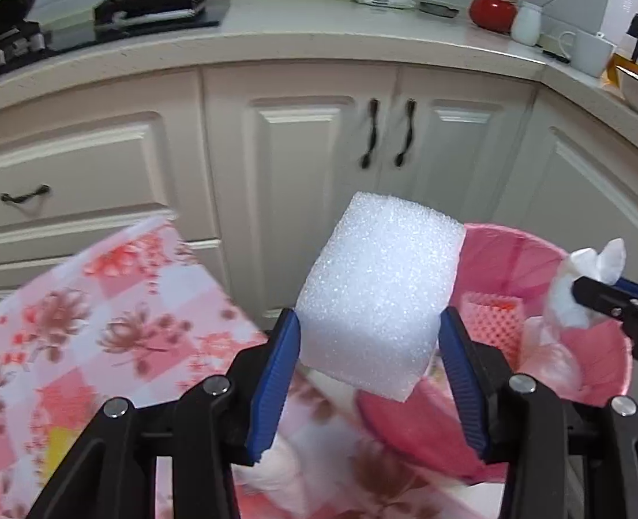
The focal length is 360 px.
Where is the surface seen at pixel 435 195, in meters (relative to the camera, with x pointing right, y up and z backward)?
(0.237, 0.129, -0.693)

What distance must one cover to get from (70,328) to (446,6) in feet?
3.76

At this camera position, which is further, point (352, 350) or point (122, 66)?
point (122, 66)

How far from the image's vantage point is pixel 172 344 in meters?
0.31

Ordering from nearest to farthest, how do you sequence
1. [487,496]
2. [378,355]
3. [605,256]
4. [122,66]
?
[378,355], [605,256], [487,496], [122,66]

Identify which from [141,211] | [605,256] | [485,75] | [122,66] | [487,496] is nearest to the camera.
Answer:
[605,256]

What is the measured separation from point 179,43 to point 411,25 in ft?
1.37

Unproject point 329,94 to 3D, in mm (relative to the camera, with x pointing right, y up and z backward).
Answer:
(10, 246, -495)

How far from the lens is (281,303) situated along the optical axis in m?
0.84

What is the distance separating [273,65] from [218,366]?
387 mm

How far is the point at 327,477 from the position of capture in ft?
0.76

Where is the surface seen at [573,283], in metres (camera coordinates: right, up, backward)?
(0.166, -0.020, -0.190)

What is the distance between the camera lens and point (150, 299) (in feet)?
1.12

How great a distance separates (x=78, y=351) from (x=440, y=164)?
64.9cm

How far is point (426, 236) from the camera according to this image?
0.13m

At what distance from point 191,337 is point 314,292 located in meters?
0.23

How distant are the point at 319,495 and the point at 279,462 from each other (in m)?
0.05

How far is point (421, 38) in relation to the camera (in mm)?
426

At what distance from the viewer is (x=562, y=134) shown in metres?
0.50

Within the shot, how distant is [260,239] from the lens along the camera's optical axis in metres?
0.68

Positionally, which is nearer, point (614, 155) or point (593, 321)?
point (593, 321)

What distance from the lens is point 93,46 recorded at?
14.76 inches

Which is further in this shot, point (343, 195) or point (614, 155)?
point (343, 195)
